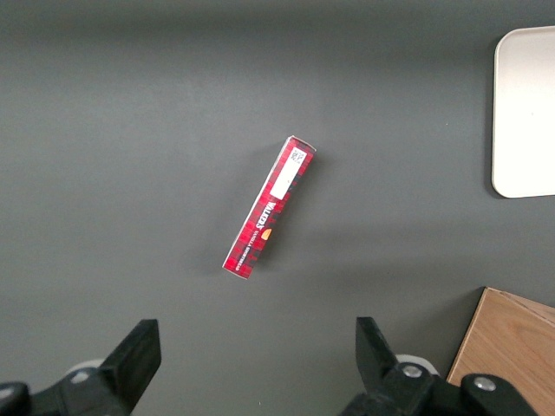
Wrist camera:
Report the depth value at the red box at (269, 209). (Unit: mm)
477
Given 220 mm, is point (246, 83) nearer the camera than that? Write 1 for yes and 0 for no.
0
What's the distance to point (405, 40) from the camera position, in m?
0.515
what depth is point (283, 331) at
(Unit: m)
0.587
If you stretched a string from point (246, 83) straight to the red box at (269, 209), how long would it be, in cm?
20.5
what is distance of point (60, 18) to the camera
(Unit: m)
0.504
